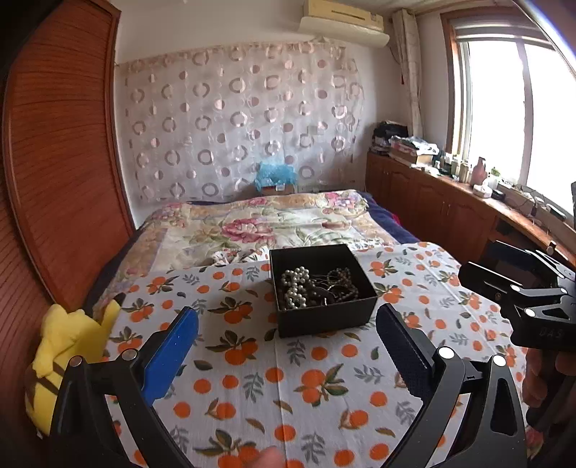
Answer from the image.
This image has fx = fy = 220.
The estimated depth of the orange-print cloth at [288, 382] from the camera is 8.6 in.
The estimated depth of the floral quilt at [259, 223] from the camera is 46.3 in.
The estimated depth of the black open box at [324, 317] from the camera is 10.1 in.
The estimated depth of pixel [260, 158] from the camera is 76.8 in.
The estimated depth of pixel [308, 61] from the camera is 58.8 in.
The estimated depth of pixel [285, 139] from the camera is 75.0 in.
